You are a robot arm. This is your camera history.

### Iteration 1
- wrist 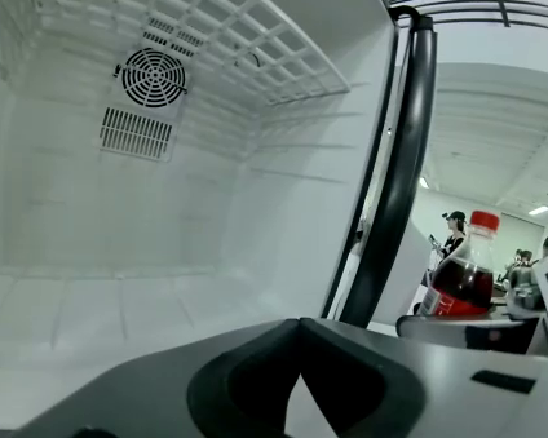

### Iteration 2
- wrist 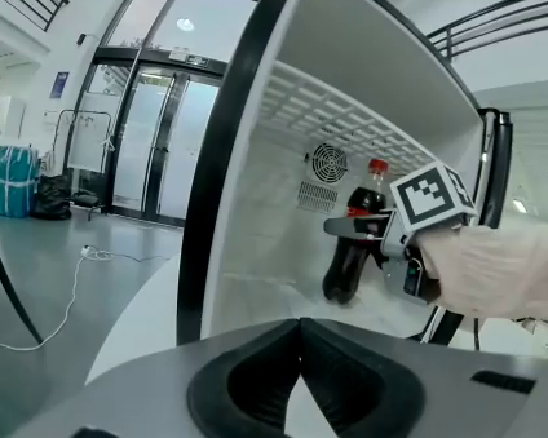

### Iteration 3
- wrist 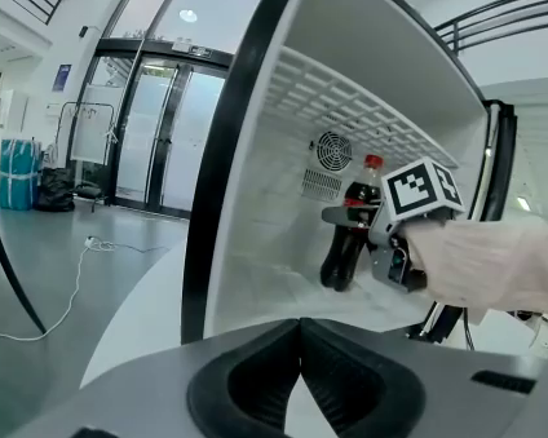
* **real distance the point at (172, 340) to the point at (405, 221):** 33.2cm
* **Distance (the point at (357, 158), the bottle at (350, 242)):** 20.0cm
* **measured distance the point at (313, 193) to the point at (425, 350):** 35.4cm
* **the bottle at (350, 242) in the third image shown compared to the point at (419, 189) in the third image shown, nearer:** The point at (419, 189) in the third image shown
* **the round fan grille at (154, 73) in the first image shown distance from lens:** 19.9cm
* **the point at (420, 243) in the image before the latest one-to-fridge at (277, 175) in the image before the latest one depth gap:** 17.6cm
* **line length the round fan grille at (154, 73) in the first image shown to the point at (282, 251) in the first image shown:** 28.6cm
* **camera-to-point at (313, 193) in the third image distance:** 39.0cm
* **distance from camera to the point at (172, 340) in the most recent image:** 21.8cm
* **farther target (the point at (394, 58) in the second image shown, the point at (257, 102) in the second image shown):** The point at (394, 58) in the second image shown
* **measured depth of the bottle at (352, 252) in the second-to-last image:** 29.2cm
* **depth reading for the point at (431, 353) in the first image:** 5.1cm
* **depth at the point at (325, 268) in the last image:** 33.6cm
